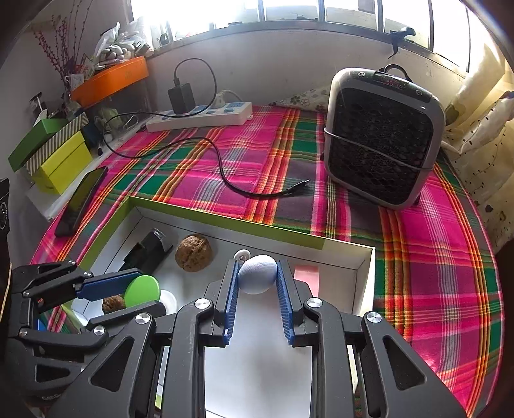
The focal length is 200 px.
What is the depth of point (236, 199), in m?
0.211
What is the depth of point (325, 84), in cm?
36.0
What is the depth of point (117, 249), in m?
0.178
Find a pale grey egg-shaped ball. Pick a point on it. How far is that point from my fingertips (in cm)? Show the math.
Where the fingertips would meet: pixel (257, 270), depth ≈ 12.9 cm
Pale grey egg-shaped ball: pixel (257, 273), depth ≈ 10.5 cm
Ahead = object depth - fingertip depth = 10.5 - 12.9 = -2.4 cm
Right of the fingertips ≈ 0.0 cm
Down from the fingertips ≈ -0.5 cm
Straight-line distance = sqrt(ahead^2 + right^2 + down^2) = sqrt((-2.4)^2 + 0.0^2 + (-0.5)^2) = 2.5 cm
